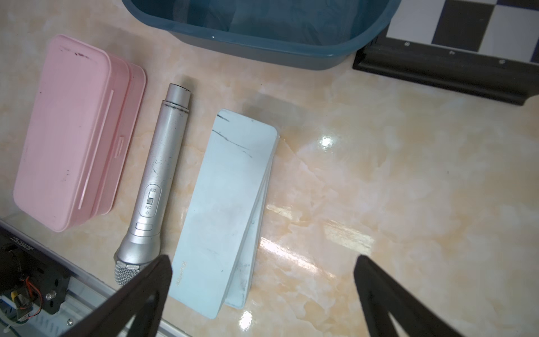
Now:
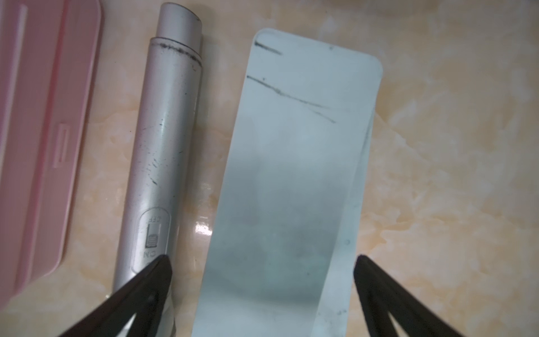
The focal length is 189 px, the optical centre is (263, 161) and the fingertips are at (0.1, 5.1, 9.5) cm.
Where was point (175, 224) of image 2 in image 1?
[164, 195]
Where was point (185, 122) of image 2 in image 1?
[174, 142]
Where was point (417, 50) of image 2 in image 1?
[317, 109]
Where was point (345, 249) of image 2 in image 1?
[251, 226]
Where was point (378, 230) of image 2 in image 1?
[287, 223]
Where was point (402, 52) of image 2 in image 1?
[308, 110]
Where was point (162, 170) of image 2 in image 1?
[159, 165]
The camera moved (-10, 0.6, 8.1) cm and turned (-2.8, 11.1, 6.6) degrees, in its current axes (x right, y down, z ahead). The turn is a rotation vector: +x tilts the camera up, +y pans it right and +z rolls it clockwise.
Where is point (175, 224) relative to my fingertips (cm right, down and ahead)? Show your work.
Match in image 1: (164, 195)
Lens distortion: small
With the camera's turn undone = (164, 195) rotated by (2.8, -11.1, -6.6) degrees = (118, 204)
Disparity in x = 118 - 175 = -57 px
Pixels from centre = 118 - 263 = -145 px
Depth = (focal length * move right - pixels from centre * move ahead) / disparity = (189 * (-10) - (-145) * 8.1) / (-57) = (-1890 - (-1174.5)) / (-57) = -715.5 / (-57) = 12.6 cm
Right of the camera: about -5.9 cm
Down from the camera: about 3.9 cm
Offset = (right, down, depth) - fingertips = (-5.9, 3.9, 12.6) - (0.1, 5.1, 9.5) = (-6.0, -1.2, 3.1) cm
Between the fingers? no
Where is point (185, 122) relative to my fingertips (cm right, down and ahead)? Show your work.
Match in image 1: (174, 142)
Lens distortion: small
With the camera's turn undone = (174, 142) rotated by (2.8, -11.1, -6.6) degrees = (121, 144)
Disparity in x = 121 - 185 = -64 px
Pixels from centre = 121 - 263 = -142 px
Depth = (focal length * move right - pixels from centre * move ahead) / disparity = (189 * (-10) - (-142) * 8.1) / (-64) = (-1890 - (-1150.2)) / (-64) = -739.8 / (-64) = 11.6 cm
Right of the camera: about -4.8 cm
Down from the camera: about -2.2 cm
Offset = (right, down, depth) - fingertips = (-4.8, -2.2, 11.6) - (0.1, 5.1, 9.5) = (-4.9, -7.3, 2.1) cm
Between the fingers? no
